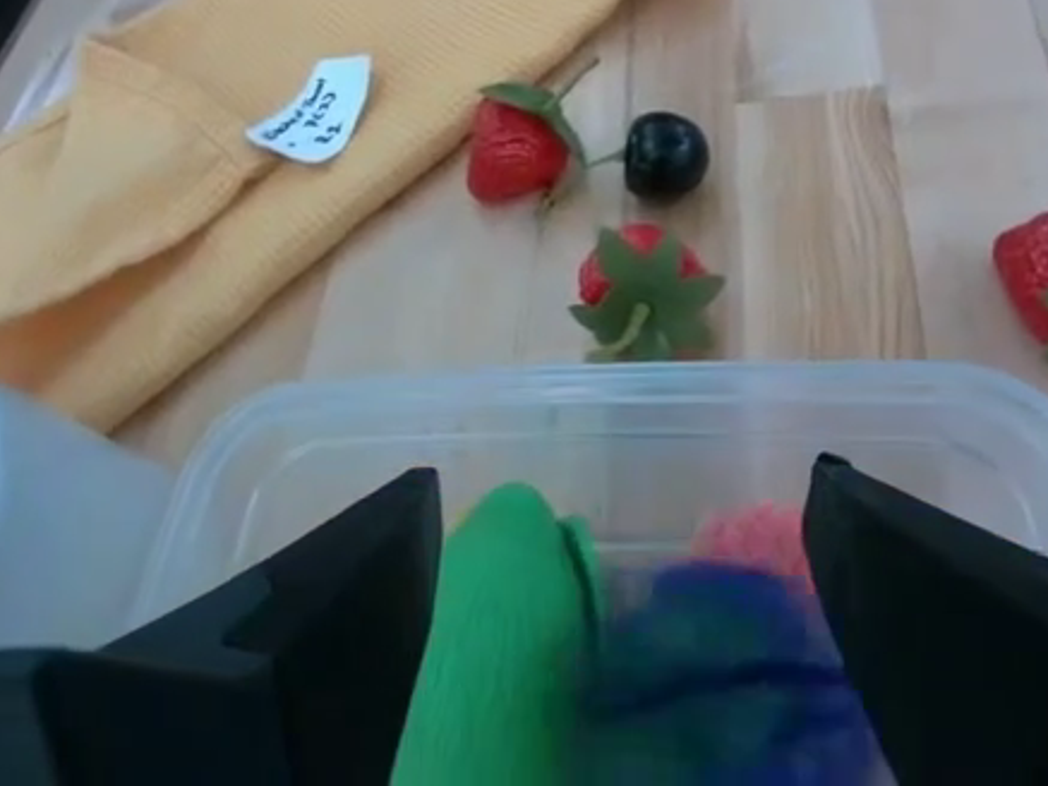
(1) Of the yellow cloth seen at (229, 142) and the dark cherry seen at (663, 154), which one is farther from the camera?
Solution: The yellow cloth
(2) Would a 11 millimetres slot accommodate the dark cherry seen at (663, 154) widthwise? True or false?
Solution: False
